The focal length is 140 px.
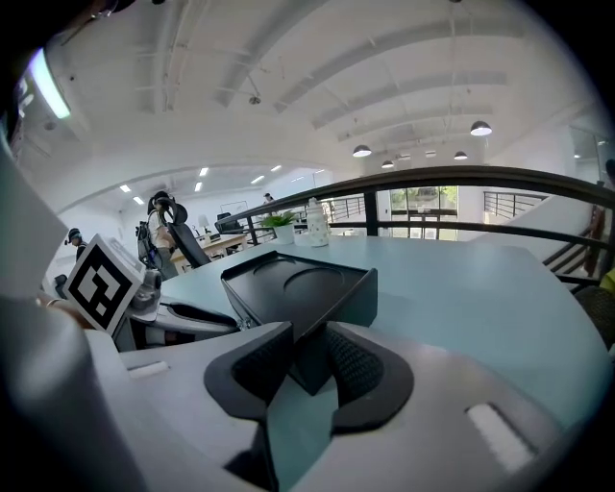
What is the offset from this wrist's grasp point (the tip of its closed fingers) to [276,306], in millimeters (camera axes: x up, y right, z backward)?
(-10, -27, -45)

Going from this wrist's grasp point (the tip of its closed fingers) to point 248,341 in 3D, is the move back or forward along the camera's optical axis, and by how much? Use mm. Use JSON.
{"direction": "back", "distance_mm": 37}

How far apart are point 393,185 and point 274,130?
3.964 m

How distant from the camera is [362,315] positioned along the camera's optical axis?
0.150 metres

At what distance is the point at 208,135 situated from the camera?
2103mm

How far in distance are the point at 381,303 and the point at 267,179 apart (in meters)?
6.052

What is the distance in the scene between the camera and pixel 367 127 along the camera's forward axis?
3.738m

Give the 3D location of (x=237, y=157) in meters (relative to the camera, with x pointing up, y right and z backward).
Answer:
(2.009, -1.510, -2.666)

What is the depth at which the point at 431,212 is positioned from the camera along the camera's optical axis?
4.524 metres

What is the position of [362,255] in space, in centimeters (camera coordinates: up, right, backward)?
(-1.9, 17.5, -43.9)

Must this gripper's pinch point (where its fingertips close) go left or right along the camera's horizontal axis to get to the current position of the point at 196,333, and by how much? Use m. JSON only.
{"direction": "left", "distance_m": 0.109}

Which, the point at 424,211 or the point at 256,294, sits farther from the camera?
the point at 424,211

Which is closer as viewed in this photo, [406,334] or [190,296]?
[406,334]

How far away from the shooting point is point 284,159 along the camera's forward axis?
3508 millimetres

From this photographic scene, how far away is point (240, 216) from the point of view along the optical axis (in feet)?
5.942

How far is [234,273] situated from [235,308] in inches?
2.86

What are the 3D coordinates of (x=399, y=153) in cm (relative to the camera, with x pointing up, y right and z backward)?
(374.8, 359.2, -447.3)

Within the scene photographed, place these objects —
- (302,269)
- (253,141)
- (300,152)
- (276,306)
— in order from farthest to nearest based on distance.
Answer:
(300,152), (253,141), (302,269), (276,306)

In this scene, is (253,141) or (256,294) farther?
(253,141)

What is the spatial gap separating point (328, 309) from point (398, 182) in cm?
65.6

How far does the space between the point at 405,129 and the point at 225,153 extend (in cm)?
551.2

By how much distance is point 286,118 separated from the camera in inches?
126.25

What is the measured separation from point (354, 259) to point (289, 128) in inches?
179.40

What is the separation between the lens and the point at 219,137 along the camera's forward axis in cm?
227.8

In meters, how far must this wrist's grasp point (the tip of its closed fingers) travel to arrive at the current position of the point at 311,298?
0.049

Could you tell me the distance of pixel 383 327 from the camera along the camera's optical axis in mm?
178

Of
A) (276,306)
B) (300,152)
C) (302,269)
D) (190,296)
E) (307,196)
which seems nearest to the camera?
(276,306)
